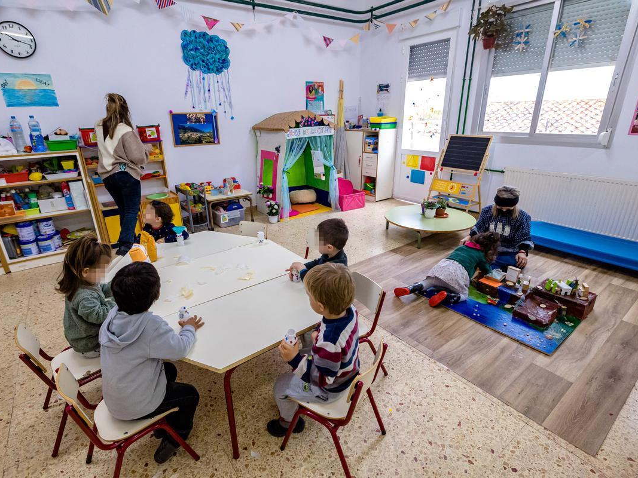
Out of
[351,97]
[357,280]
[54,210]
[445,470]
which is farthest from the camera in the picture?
[351,97]

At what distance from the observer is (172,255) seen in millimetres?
2537

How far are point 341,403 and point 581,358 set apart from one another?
196 cm

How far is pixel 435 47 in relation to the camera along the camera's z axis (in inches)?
212

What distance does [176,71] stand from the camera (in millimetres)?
4510

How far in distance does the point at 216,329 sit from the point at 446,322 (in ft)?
6.53

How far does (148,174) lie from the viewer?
4.46 meters

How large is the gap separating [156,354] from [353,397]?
0.86 meters

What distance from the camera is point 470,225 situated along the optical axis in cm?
432

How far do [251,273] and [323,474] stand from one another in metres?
1.21

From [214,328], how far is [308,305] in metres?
0.52

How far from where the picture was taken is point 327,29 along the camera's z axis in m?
5.79

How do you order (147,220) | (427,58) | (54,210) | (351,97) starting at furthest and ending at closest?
(351,97), (427,58), (54,210), (147,220)

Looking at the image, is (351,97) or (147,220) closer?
(147,220)

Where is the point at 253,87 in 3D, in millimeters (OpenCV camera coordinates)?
(-1047, -2389, 5240)

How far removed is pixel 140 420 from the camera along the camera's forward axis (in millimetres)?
1463

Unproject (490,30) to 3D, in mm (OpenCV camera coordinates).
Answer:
(2260, -2764, 4539)

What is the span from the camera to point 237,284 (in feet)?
7.00

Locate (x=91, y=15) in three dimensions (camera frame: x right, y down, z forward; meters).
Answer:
(-2.65, -2.60, 3.78)

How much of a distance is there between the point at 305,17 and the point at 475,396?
5761 millimetres

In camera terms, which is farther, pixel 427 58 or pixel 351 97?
pixel 351 97

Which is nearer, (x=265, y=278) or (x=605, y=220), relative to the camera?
(x=265, y=278)

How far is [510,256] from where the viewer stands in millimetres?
3543
